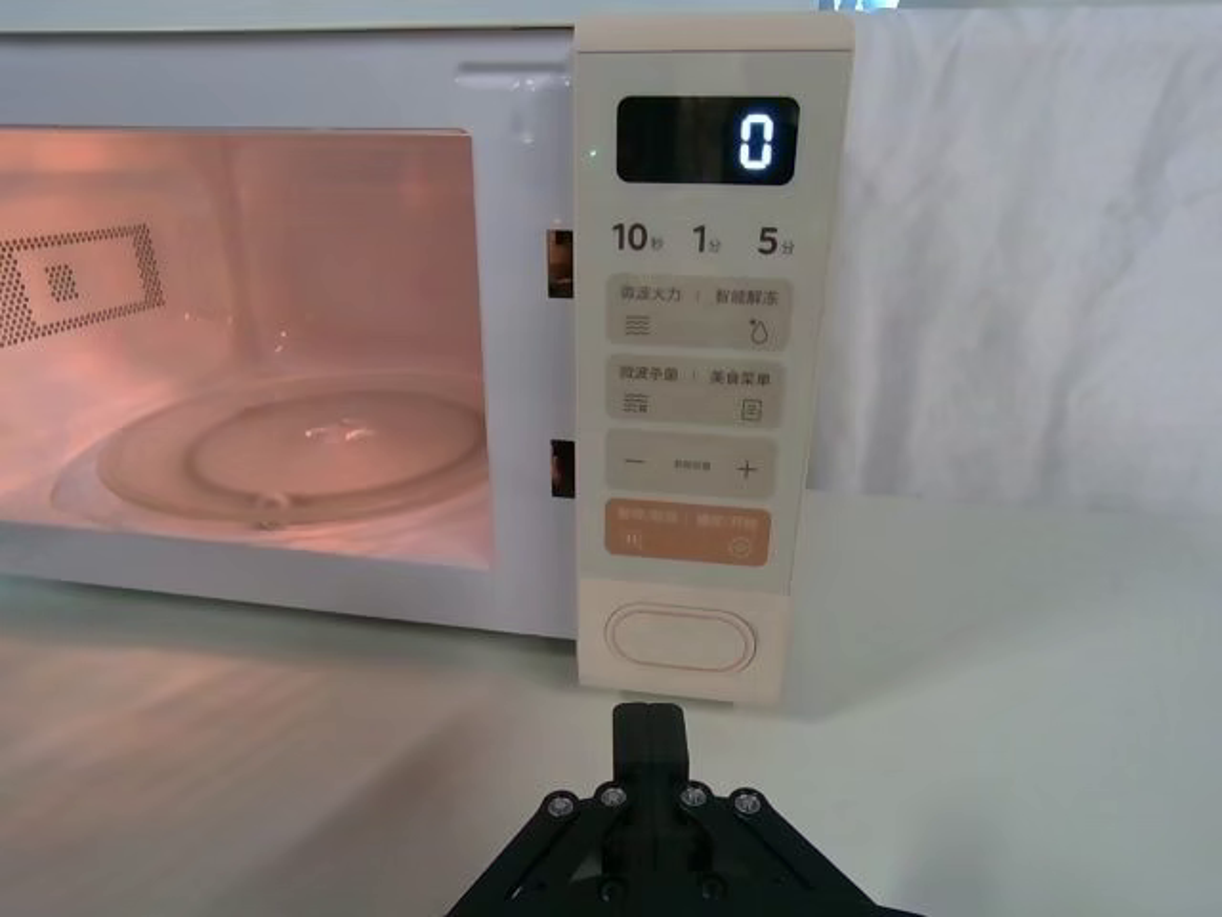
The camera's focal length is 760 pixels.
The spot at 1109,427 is 3.6 centimeters above the work surface.
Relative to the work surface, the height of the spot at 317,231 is 14.8 centimeters.
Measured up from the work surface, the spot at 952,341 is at 8.9 centimeters.
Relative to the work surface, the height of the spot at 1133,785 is 0.0 centimeters.
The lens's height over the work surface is 21.9 centimeters.
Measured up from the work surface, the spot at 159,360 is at 7.3 centimeters.
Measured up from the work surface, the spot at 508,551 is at 7.2 centimeters.
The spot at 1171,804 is 0.0 centimeters above the work surface.
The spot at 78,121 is 21.9 centimeters above the work surface.
